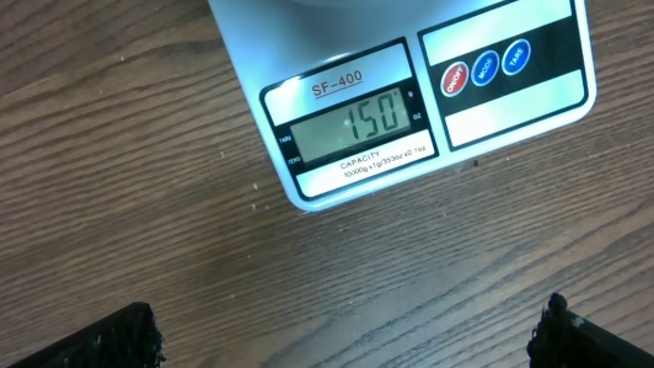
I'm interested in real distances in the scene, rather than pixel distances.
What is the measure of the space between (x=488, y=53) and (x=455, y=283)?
4.67 inches

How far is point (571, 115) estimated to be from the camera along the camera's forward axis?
178 mm

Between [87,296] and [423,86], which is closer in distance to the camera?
[423,86]

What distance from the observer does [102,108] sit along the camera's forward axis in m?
0.204

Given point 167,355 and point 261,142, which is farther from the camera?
point 167,355

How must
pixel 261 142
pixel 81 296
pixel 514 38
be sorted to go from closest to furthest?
1. pixel 514 38
2. pixel 261 142
3. pixel 81 296

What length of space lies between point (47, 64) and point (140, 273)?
0.113m

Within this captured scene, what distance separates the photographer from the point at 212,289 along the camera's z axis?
21.9 centimetres

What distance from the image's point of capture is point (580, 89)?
174 millimetres

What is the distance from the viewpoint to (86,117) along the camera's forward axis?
0.205 m

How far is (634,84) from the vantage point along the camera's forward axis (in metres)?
0.188

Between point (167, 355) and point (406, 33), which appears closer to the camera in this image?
point (406, 33)

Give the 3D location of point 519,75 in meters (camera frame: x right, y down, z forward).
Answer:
(0.087, -0.049, 0.173)

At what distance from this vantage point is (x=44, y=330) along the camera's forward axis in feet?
0.746

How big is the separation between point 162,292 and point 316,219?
0.093 m

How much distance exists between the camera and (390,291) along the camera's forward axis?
0.702 feet

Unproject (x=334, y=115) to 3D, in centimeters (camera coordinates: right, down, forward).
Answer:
(0.4, -3.1, 18.0)

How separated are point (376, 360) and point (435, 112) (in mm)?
140

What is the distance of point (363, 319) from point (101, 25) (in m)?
0.197

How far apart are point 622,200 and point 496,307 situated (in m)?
0.088

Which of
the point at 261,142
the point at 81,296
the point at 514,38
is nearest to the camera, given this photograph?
the point at 514,38

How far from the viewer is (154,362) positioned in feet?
0.323

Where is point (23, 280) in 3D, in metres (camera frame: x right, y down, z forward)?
(-0.161, 0.051, 0.223)
